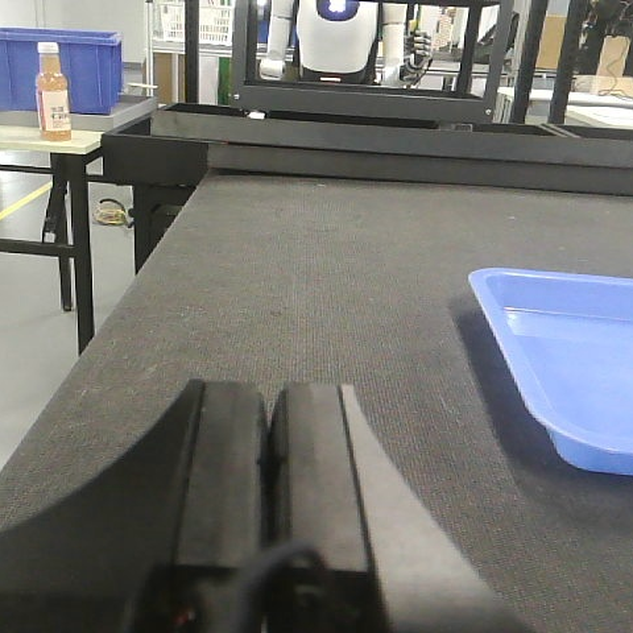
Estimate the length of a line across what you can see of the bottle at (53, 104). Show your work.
True size: about 16.9 cm
Opposite edges: (49, 43), (56, 140)
Size in the image = sqrt((56 - 49)^2 + (140 - 43)^2) = 97 px
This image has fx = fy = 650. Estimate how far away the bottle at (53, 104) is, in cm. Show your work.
Depth = focal length * true size / size in the image = 650 * 16.9 / 97 = 113.2 cm
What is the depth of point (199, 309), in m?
0.523
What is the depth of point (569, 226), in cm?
78.4
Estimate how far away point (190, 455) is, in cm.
8.9
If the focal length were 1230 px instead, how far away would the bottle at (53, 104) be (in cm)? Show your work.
Depth = focal length * true size / size in the image = 1230 * 16.9 / 97 = 214.3 cm
